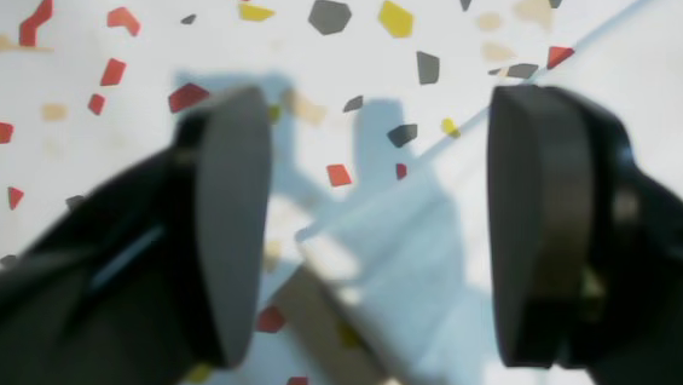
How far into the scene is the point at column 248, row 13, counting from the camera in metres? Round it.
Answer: 0.23 m
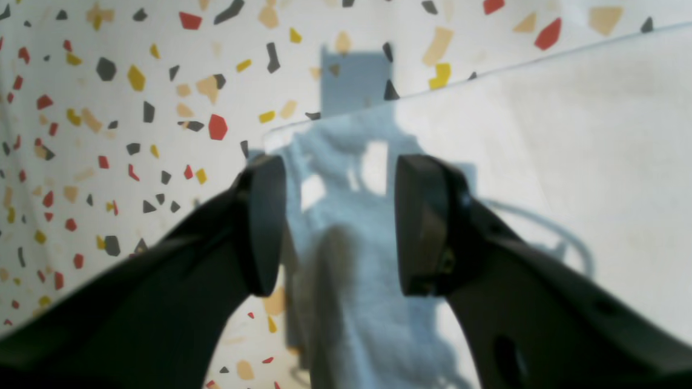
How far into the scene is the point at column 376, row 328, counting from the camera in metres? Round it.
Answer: 0.18 m
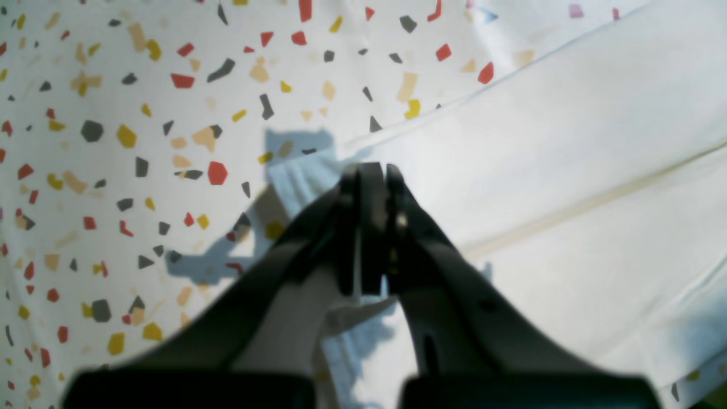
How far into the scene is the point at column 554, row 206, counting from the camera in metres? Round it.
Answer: 0.17 m
